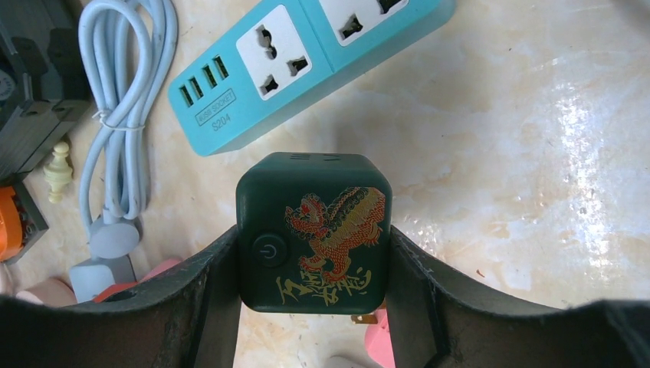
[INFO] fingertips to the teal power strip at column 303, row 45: 9cm
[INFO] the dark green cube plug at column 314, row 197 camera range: 11cm
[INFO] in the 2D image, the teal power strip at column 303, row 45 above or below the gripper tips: above
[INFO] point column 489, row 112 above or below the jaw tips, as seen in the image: above
